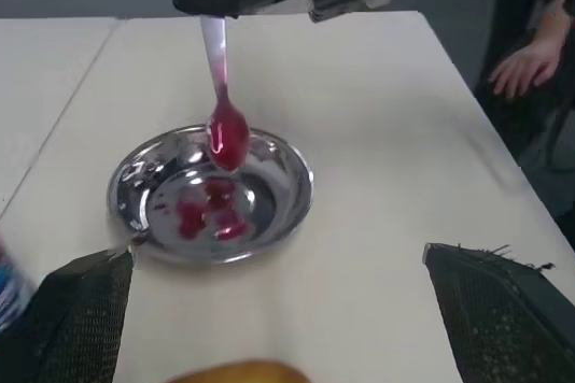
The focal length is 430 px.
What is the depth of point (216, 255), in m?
0.254
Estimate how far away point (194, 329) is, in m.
0.242
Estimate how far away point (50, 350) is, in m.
0.061
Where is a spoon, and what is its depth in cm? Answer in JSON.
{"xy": [229, 132], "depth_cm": 26.6}
